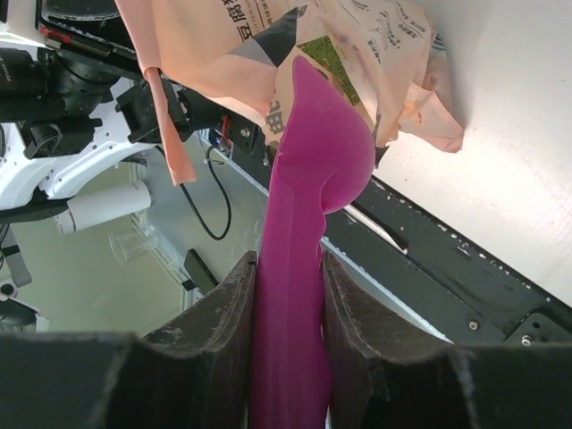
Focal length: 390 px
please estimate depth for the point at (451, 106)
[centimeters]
35.9cm
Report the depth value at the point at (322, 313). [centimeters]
11.6cm
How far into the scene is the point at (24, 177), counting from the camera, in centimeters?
48.1cm
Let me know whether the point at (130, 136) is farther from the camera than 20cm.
yep
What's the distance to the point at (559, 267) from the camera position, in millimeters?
335mm
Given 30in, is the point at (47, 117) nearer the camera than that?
yep
